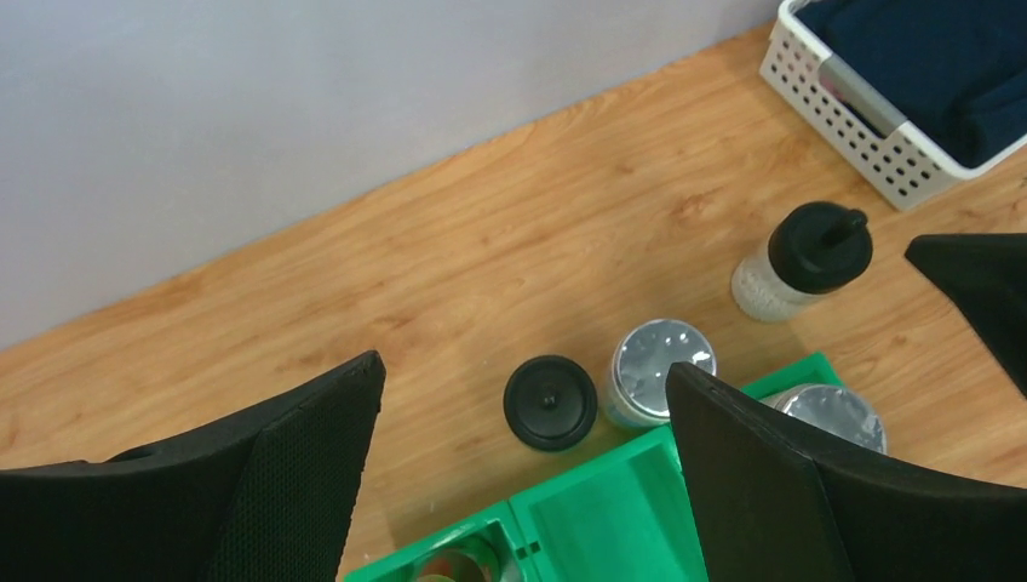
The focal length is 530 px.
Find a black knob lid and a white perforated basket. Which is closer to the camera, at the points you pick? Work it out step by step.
Black knob lid: pixel (821, 245), depth ≈ 35.2 cm
White perforated basket: pixel (900, 160), depth ≈ 43.0 cm
Depths: 35.2 < 43.0
Closer to the camera: black knob lid
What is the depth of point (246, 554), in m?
0.07
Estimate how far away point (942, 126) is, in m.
0.42
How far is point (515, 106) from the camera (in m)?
0.49
